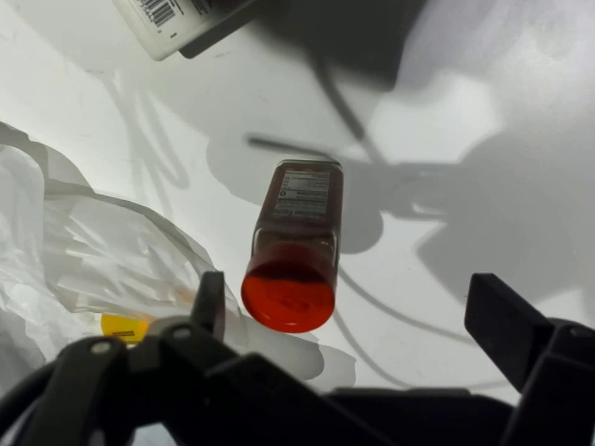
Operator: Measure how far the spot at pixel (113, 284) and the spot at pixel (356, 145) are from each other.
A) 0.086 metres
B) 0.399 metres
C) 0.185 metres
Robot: C) 0.185 metres
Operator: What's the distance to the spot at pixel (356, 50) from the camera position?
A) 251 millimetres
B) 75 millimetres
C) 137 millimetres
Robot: A) 251 millimetres
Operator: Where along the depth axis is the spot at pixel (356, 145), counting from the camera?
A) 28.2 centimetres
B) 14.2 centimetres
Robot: A) 28.2 centimetres
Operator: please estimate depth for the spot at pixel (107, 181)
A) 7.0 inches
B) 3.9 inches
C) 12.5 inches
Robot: C) 12.5 inches
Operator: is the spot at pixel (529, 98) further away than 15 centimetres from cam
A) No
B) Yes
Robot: B) Yes
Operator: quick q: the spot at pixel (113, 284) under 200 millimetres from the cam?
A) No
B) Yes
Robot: A) No
